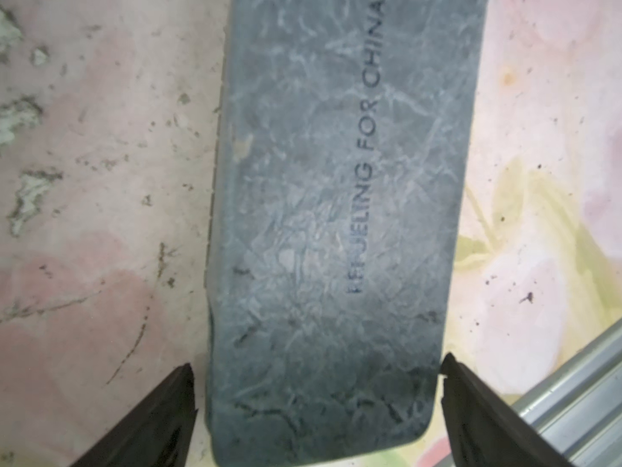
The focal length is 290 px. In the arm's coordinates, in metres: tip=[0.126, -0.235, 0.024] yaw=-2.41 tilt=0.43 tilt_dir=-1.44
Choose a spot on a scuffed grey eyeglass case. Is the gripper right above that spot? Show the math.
Scuffed grey eyeglass case: pixel (352, 50)
Spot straight below the gripper: (320, 383)
Error right in the picture: about 0.003 m
Error up in the picture: about 0.090 m
Picture right, in the arm's axes = (cos(yaw), sin(yaw)) = (cos(-2.41), sin(-2.41)) = (-0.744, -0.668)
Picture up, in the arm's axes = (-sin(yaw), cos(yaw)) = (0.668, -0.744)
Move = error right * picture right + error up * picture up = 0.003 * (-0.744, -0.668) + 0.090 * (0.668, -0.744) = (0.058, -0.069) m
Target = tip + move = (0.126, -0.235) + (0.058, -0.069) = (0.184, -0.304) m
Length of the move = sqrt(0.058^2 + (-0.069)^2) = 0.090 m
Lined up (within 0.02 m)? 0.090 >= 0.02, so no
